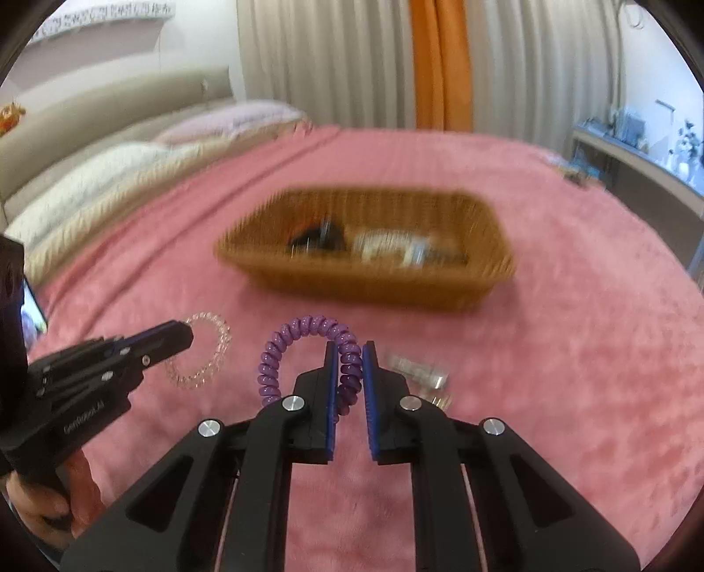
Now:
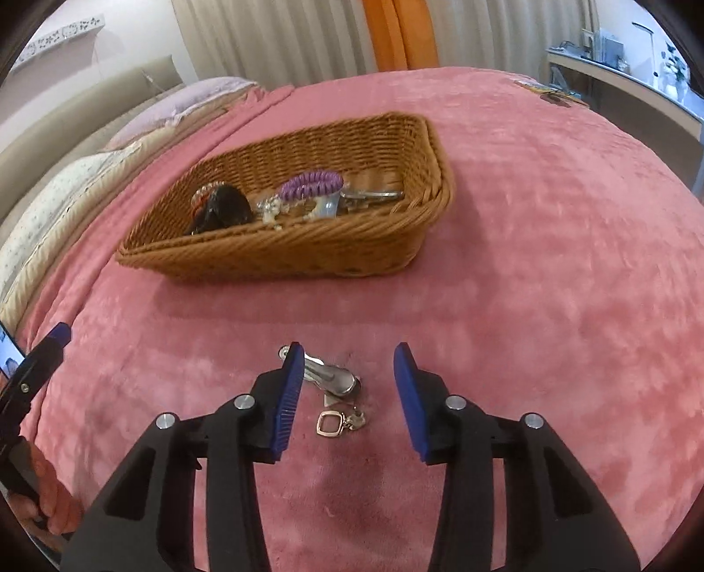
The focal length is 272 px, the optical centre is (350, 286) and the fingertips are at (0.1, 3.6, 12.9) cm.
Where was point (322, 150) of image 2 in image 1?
[401, 208]
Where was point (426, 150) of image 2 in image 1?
[492, 231]
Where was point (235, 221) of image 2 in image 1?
[335, 247]
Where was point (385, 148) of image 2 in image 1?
[451, 218]
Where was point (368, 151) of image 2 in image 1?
[437, 217]
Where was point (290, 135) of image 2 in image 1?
[376, 192]
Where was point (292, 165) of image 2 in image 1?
[374, 213]
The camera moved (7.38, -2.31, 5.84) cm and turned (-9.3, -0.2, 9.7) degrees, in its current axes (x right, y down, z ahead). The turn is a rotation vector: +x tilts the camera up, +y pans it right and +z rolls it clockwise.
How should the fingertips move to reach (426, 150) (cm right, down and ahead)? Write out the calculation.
Same point in image 1: (492, 231)
Lens distortion: too large to triangulate
Estimated depth ≈ 15.7 cm
Right of the camera ≈ 5.0 cm
Down from the camera ≈ -8.9 cm
From the fingertips = (right, down, depth) - fingertips = (5.0, -8.9, 15.7) - (0.1, 3.6, 12.9) = (4.9, -12.5, 2.8) cm
Between the fingers? no
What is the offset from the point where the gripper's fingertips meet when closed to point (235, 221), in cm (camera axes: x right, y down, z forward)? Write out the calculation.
Same point in image 1: (335, 247)
Lens distortion: too large to triangulate
Estimated depth ≈ 20.5 cm
Right of the camera ≈ -9.5 cm
Down from the camera ≈ -5.3 cm
From the fingertips = (right, down, depth) - fingertips = (-9.5, -5.3, 20.5) - (0.1, 3.6, 12.9) = (-9.6, -8.9, 7.6) cm
Between the fingers? no
